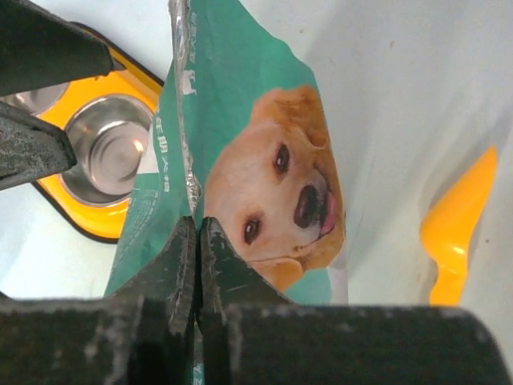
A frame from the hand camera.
(1) Determine whether the bowl at [108, 125] is within 40in of the end-effector fingertips. Answer yes or no.
Solution: Yes.
(2) left or right to line up w/ the scoop at [450, 220]?
Solution: Right.
(3) Is the scoop at [450, 220] beyond where the jaws end up after a 4in advance along their pointing direction? Answer yes or no.
Solution: Yes.
